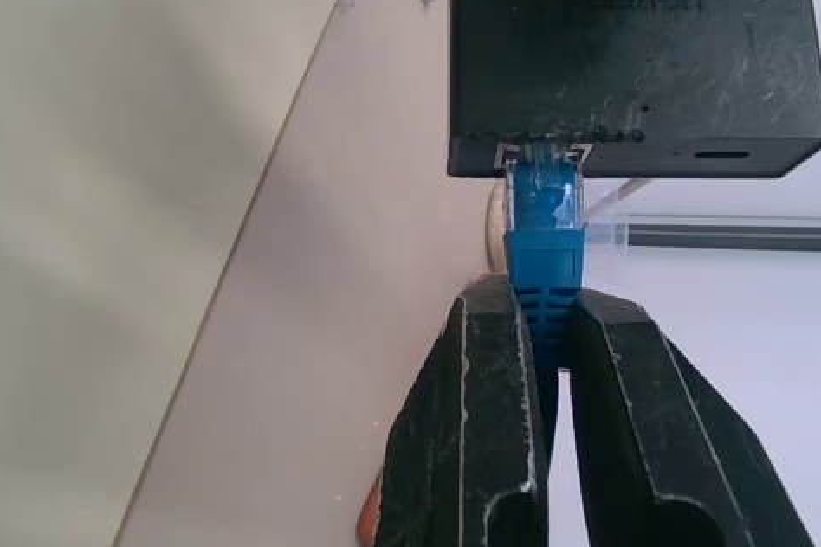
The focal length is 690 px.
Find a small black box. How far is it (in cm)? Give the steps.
Location: (672, 59)
Endpoints: (452, 25), (814, 28)
Size in pixels = √((814 - 452)² + (28 - 25)²) = 362 px
Physical size ≈ 5.4 cm
Distance from the camera = focal length × physical size / size in pixels = 690 × 5.4 / 362 = 10.3 cm
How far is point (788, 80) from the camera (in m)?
0.100
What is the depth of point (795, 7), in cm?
10.2
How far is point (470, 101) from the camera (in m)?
0.095
